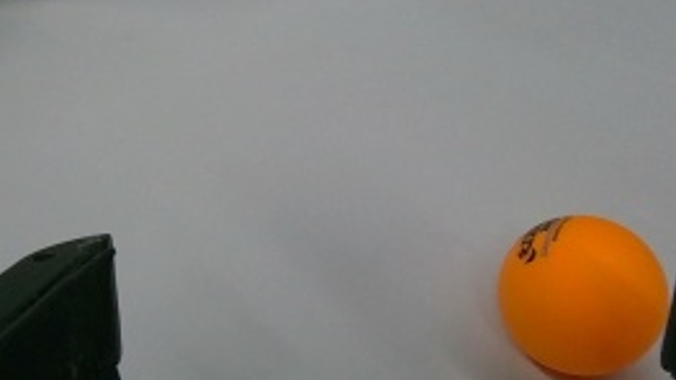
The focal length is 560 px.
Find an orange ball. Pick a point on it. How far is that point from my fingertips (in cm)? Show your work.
Where the fingertips would meet: at (377, 242), depth ~ 11.2 cm
Orange ball: at (582, 291), depth ~ 12.8 cm
Ahead = object depth - fingertip depth = 12.8 - 11.2 = 1.6 cm
Right of the fingertips ~ 4.8 cm
Down from the fingertips ~ 1.2 cm
Distance = sqrt(ahead**2 + right**2 + down**2) = sqrt(1.6**2 + 4.8**2 + 1.2**2) = 5.2 cm
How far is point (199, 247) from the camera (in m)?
0.18
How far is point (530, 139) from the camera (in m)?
0.21
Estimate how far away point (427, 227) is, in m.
0.18
